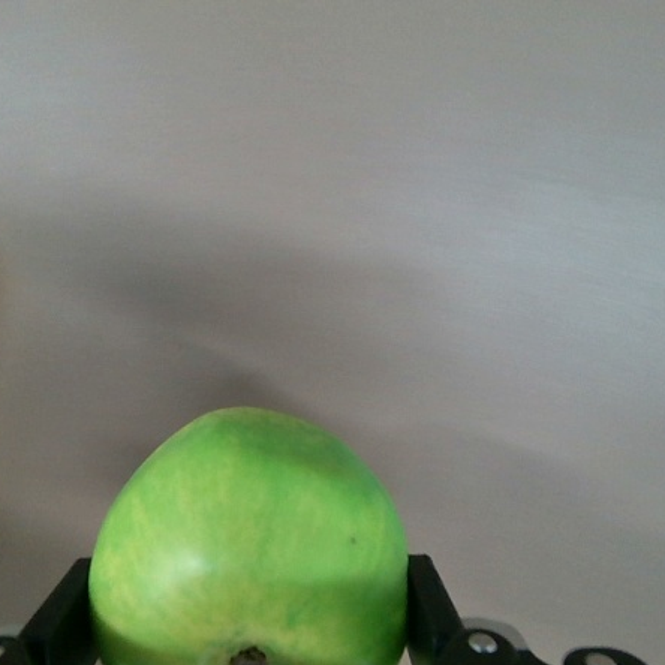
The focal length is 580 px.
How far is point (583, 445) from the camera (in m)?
0.256
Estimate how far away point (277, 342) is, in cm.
26.7
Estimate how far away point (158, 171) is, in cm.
26.1
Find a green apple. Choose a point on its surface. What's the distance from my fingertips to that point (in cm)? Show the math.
Where the fingertips would meet: at (254, 572), depth ≈ 16.4 cm
Green apple: at (250, 554), depth ≈ 12.1 cm
Forward = object depth − fingertip depth = 12.1 − 16.4 = -4.3 cm
Right of the fingertips ≈ 0.2 cm
Down from the fingertips ≈ -1.9 cm
Distance = √(forward² + right² + down²) = √((-4.3)² + 0.2² + (-1.9)²) = 4.7 cm
